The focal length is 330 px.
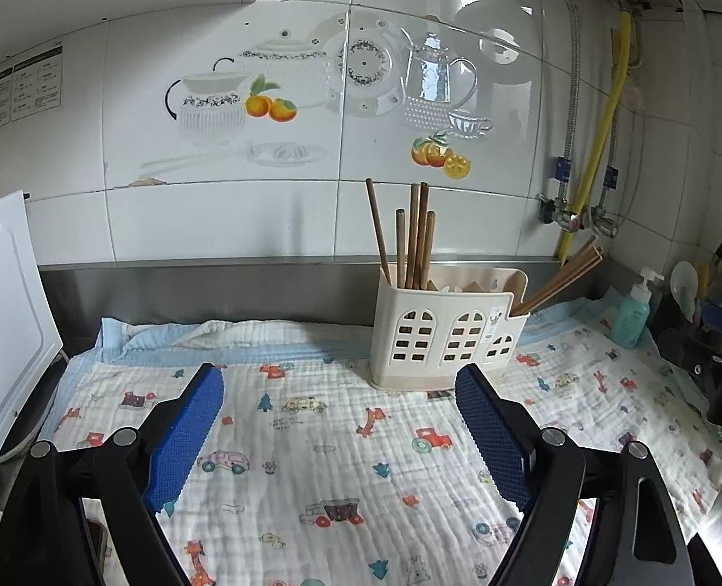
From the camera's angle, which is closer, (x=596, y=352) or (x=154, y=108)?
(x=154, y=108)

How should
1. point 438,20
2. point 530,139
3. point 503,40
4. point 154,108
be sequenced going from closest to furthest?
point 154,108 → point 438,20 → point 503,40 → point 530,139

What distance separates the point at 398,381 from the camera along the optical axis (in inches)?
15.66

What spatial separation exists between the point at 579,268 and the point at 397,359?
0.759ft

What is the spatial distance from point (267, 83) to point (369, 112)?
13.7 cm

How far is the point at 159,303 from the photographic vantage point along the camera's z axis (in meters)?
0.41

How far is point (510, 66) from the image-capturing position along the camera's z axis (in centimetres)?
39.5

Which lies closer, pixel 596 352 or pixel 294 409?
pixel 294 409

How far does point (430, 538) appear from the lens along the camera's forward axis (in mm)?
230

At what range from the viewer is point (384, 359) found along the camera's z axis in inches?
15.06

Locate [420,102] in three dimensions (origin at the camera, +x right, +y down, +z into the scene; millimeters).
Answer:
(85, -258, 399)

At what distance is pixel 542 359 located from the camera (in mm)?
471

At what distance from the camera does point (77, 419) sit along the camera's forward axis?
261 mm

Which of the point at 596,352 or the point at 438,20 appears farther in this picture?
the point at 596,352

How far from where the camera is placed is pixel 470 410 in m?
0.10

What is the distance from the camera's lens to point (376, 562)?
20.7cm

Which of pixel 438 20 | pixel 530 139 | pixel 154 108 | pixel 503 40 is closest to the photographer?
pixel 154 108

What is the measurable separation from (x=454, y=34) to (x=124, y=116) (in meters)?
0.47

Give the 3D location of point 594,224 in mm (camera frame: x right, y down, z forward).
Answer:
(465, -127, 535)

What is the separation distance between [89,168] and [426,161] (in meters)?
0.48

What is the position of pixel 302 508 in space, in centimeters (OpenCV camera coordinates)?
(-4.8, 19.1, 24.8)

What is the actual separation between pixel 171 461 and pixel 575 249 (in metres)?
0.74

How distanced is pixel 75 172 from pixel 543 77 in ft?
2.43
